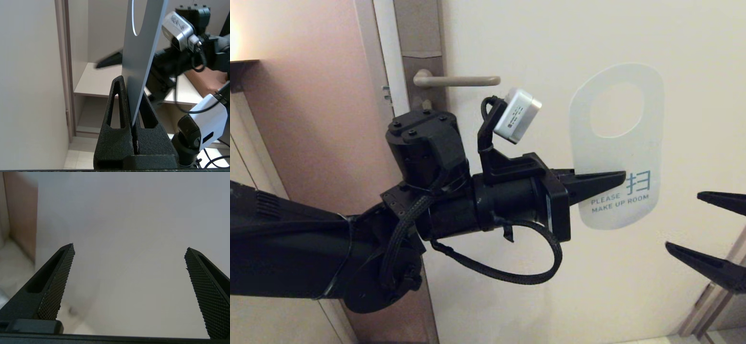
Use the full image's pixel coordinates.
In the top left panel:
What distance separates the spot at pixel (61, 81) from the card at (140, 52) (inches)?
32.2in.
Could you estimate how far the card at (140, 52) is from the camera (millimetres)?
87mm.
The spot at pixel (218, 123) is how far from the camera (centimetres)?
40.2cm.
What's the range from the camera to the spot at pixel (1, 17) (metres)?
0.360m.
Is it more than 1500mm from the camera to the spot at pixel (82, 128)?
No.
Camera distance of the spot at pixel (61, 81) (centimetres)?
84.7cm.
